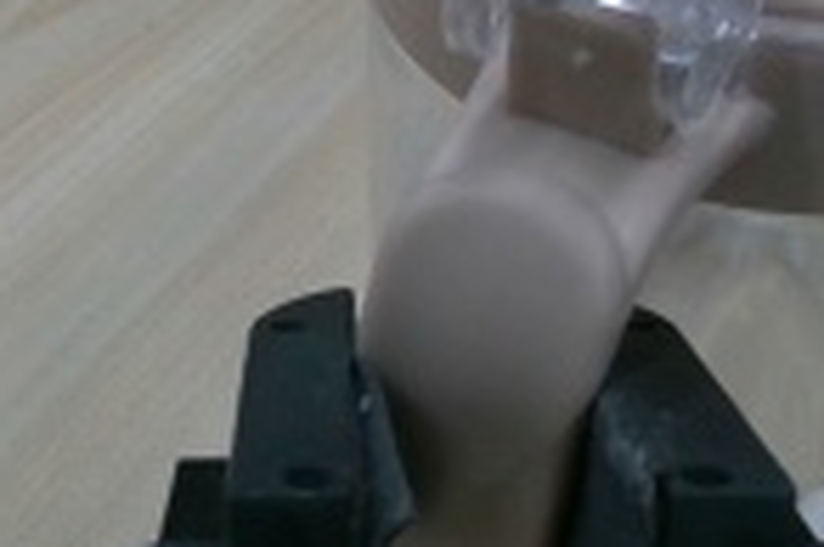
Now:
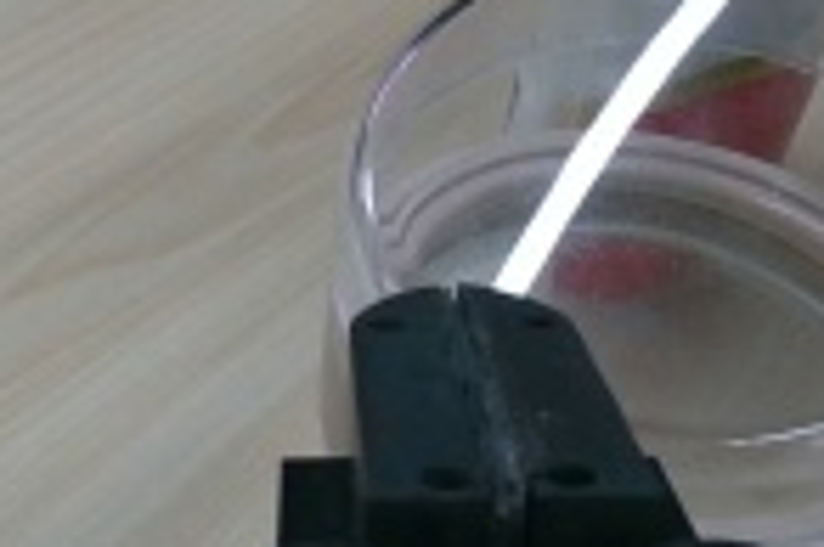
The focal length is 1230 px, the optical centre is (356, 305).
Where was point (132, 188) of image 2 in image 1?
out of view
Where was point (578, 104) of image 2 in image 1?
out of view
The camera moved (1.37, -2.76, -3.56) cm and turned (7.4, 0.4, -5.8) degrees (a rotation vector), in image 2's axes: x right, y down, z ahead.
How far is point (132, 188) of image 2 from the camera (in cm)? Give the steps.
Match in image 1: out of view, so can't triangulate
Depth ≈ 32.4 cm
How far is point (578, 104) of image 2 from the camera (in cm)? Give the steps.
Match in image 1: out of view, so can't triangulate
Depth ≈ 16.4 cm
